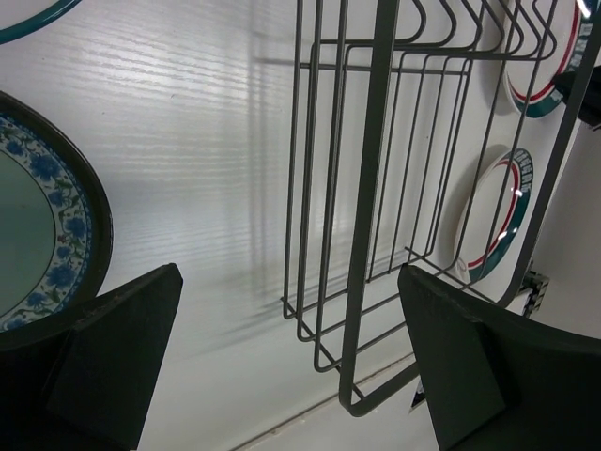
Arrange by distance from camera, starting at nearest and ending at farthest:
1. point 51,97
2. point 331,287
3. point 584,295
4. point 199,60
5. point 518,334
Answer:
point 518,334 < point 51,97 < point 199,60 < point 331,287 < point 584,295

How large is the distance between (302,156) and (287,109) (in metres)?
0.038

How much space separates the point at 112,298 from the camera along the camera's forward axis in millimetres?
103

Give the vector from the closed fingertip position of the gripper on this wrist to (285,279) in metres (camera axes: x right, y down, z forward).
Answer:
(-0.008, 0.026, 0.157)

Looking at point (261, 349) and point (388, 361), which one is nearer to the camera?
point (261, 349)

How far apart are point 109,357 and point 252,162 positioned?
17.9cm

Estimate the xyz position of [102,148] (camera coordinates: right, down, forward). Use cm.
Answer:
(-10.7, -4.1, 19.4)

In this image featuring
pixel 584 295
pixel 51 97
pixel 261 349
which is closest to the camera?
pixel 51 97

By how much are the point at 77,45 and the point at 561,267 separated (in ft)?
3.434

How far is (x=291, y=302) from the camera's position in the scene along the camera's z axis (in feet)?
1.085

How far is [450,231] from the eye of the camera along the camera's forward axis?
0.475 m

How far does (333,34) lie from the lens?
25.8 centimetres

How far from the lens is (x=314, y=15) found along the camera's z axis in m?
0.244

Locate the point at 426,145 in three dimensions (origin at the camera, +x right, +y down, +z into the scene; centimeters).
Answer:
(12.6, -8.3, 37.6)

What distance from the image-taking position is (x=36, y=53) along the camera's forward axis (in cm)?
16.4

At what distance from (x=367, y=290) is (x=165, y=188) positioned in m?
0.253

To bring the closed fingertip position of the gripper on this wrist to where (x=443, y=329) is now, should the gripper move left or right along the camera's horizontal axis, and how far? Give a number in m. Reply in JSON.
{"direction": "right", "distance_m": 0.046}

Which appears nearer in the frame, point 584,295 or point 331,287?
point 331,287

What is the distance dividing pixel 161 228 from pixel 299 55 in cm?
14.5

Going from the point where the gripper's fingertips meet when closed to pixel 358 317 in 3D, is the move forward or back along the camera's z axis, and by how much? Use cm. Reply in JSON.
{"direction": "forward", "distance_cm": 4.5}

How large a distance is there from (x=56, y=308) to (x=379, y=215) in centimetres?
26.9

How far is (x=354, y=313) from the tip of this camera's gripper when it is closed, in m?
0.062

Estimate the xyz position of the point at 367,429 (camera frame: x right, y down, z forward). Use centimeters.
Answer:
(9.2, 29.4, 52.7)

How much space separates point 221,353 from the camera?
0.300 meters

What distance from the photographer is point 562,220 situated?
2.909 ft

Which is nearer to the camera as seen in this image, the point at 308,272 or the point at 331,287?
the point at 308,272

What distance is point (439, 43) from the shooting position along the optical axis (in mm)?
328
